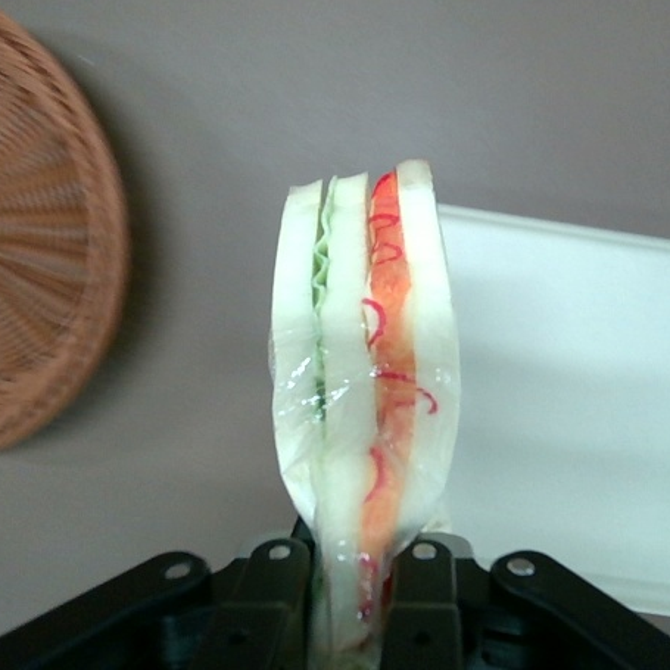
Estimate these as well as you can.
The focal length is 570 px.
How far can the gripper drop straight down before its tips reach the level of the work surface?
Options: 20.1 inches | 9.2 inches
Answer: 9.2 inches
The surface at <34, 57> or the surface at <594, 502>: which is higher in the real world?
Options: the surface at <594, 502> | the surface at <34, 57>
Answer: the surface at <34, 57>
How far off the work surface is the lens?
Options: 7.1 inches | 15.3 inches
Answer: 15.3 inches
